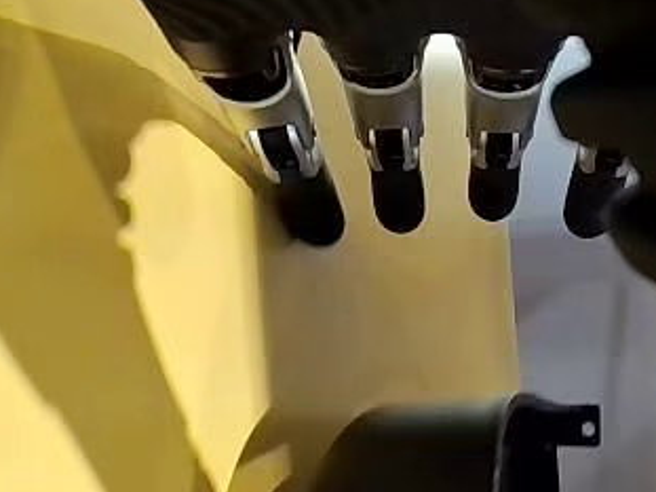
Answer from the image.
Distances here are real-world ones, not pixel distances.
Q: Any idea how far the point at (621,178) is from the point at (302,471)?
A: 10.7 cm.
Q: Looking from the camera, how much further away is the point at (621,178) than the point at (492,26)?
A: 4.4 cm.
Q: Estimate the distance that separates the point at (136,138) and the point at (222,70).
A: 2.4 cm.
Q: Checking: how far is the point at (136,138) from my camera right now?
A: 13.6 cm.
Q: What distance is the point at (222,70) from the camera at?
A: 12.4 cm.
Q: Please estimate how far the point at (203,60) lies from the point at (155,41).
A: 3.0 cm.
